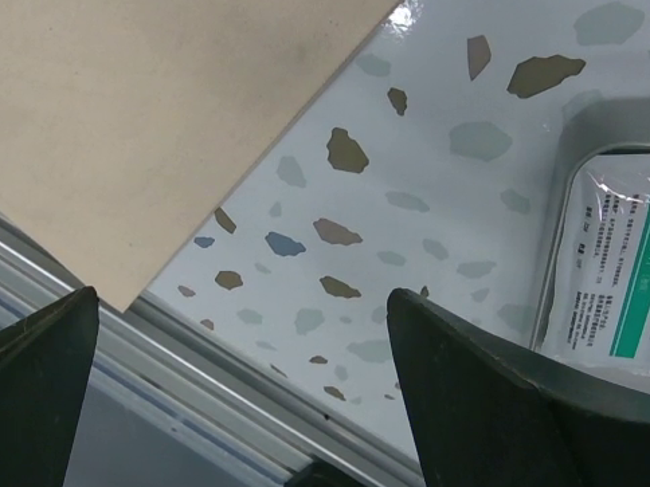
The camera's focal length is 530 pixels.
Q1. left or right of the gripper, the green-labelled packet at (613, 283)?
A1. right

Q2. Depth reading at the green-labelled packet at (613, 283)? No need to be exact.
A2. approx. 18 cm

